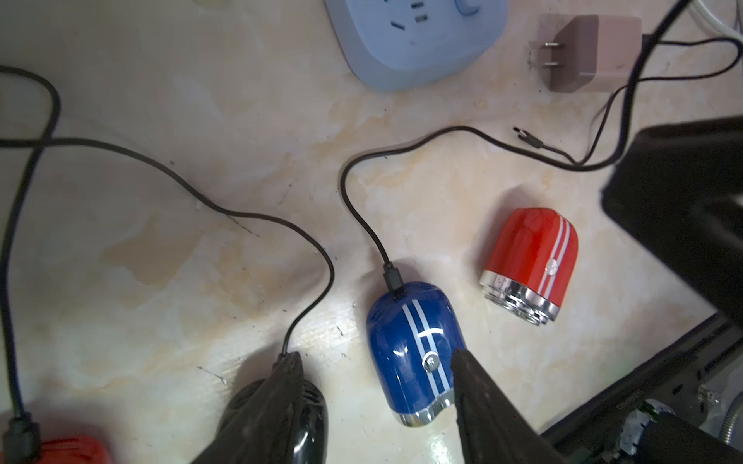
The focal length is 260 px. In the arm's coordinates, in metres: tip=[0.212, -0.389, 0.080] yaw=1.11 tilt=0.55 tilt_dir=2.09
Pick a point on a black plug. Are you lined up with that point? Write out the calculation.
Black plug: at (393, 279)
Going straight down, the gripper lands at: (338, 309)
Error right in the image ≈ 0.030 m
Error up in the image ≈ 0.019 m
Image right, in the arm's axes = (cos(yaw), sin(yaw)) = (cos(1.11), sin(1.11)) = (0.445, 0.896)
Image up, in the arm's axes = (-sin(yaw), cos(yaw)) = (-0.896, 0.445)
Move = error right × image right + error up × image up = 0.030 × (0.445, 0.896) + 0.019 × (-0.896, 0.445) = (-0.004, 0.035) m
Target = tip + move = (0.212, -0.389) + (-0.004, 0.035) = (0.208, -0.354) m
Length of the move = √((-0.004)² + 0.035²) = 0.035 m
Lined up (within 0.02 m)? 0.035 ≥ 0.02, so no
